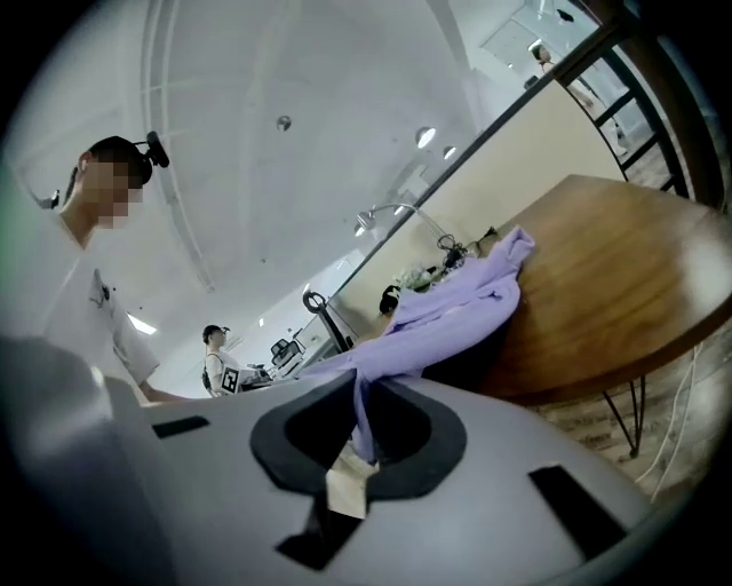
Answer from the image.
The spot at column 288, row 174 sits 2.86 m from the camera.
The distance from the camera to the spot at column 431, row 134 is 2.75 m.
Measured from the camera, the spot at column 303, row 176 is 3.13 m away.
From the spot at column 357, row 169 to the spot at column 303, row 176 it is 1.45 m.
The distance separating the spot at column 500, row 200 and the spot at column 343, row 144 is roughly 3.77 m.
